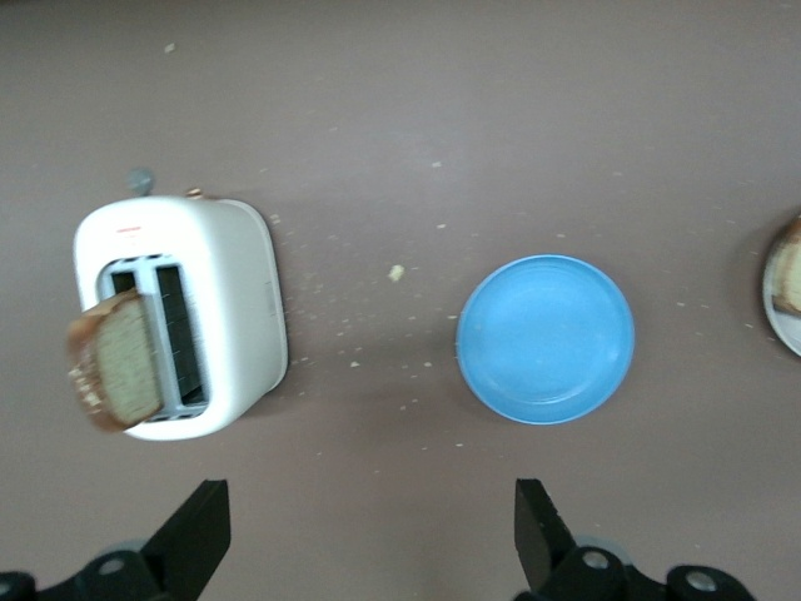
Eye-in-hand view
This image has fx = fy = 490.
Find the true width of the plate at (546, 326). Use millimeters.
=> Something like 202 mm.
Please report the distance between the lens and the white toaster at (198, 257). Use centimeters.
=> Depth: 41.7 cm.
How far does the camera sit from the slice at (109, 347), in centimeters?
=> 37.9 cm from the camera.
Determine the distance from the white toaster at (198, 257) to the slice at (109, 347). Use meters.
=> Roughly 0.100 m.
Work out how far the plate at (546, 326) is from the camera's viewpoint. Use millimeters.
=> Depth: 568 mm.
